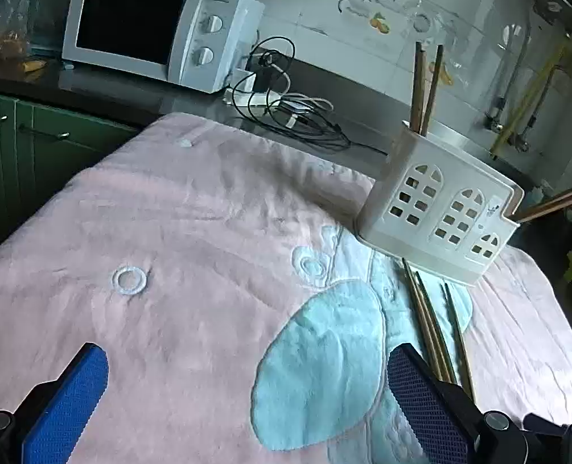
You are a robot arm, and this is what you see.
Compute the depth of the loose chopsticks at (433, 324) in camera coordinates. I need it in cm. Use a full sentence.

The loose chopsticks at (433, 324) sits 32.1 cm from the camera.

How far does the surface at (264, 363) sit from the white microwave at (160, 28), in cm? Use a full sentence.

Taking depth into account, the white microwave at (160, 28) and the surface at (264, 363) are 73.4 cm apart.

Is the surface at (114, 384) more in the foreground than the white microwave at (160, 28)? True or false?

True

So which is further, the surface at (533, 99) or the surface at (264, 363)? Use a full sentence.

Comparing how far the surface at (533, 99) and the surface at (264, 363) are from the camera, the farther is the surface at (533, 99).

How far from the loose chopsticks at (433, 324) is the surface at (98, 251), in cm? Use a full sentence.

Measured in 3D, the distance from the surface at (98, 251) to the loose chopsticks at (433, 324) is 31.4 cm.

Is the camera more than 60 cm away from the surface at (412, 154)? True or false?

False

